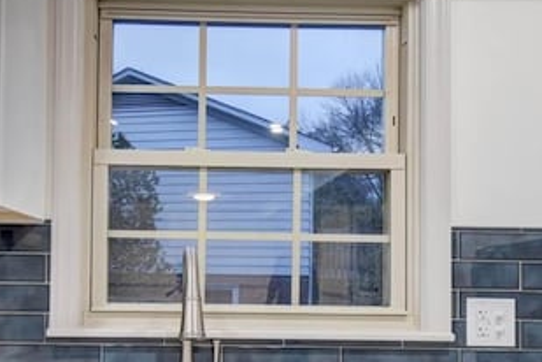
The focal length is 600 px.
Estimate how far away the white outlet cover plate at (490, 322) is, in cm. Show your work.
Endpoints: (465, 322), (516, 322)
True span ≈ 12.4 cm
Span in the image = 516 - 465 = 51 px
Depth = focal length * true span / span in the image = 600 * 12.4 / 51 = 145.9 cm
